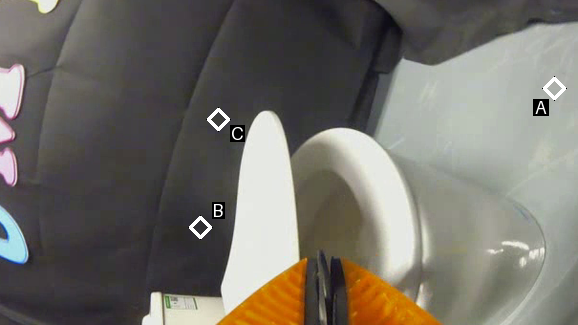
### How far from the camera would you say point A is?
17 inches

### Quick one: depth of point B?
33 inches

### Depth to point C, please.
29 inches

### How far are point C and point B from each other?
14 inches

